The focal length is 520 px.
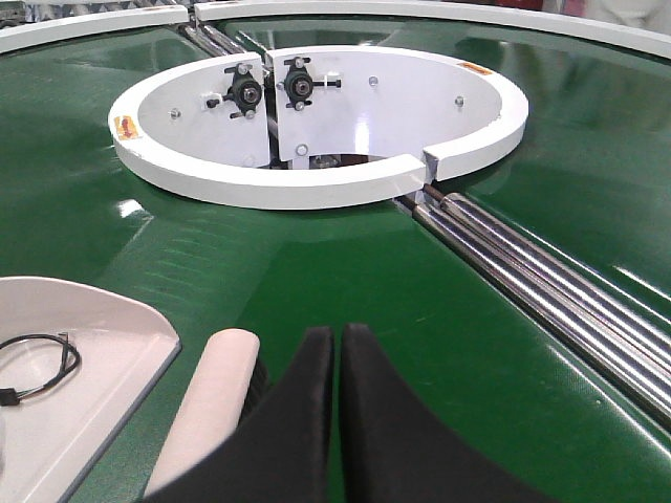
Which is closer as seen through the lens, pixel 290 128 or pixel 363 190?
pixel 363 190

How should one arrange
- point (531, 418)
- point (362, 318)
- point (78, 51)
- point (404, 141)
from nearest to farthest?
point (531, 418) < point (362, 318) < point (404, 141) < point (78, 51)

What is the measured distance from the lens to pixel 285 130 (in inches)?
44.05

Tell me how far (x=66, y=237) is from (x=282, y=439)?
569 millimetres

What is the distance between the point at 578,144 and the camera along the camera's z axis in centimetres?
77.5

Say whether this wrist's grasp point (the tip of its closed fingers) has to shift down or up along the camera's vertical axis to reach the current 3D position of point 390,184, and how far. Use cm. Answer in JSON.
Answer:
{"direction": "up", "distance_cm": 9.0}

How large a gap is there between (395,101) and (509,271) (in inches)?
25.24

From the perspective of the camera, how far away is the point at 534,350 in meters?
0.425

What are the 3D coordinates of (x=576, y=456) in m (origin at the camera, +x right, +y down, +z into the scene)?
(0.161, 0.147, 0.347)

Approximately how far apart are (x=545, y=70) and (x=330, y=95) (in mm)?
450

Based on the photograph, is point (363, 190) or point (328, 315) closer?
point (328, 315)

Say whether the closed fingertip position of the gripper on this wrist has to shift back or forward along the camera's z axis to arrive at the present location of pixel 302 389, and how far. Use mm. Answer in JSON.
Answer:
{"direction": "back", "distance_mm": 32}

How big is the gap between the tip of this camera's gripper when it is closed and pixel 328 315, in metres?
0.344

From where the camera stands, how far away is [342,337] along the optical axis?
4.43 inches

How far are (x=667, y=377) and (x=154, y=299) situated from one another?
1.426 ft

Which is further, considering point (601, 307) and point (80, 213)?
point (80, 213)

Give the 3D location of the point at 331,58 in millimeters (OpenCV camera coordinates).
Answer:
(-4, -366, 1070)

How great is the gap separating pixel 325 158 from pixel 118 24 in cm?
65.9

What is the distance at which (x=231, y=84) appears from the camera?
0.999 metres

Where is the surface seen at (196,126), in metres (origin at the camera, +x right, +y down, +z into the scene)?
(-0.253, -0.202, 0.960)

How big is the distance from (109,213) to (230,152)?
474 mm

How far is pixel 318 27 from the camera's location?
142.9 centimetres

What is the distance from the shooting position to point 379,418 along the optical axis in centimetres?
7.9

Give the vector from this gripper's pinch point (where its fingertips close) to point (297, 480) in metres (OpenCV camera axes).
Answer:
(-0.004, -0.001, -0.059)

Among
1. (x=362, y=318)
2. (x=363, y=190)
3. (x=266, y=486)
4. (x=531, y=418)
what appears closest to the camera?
(x=266, y=486)

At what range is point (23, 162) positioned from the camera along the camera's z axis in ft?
2.347

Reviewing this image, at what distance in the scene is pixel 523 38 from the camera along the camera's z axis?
4.299 ft
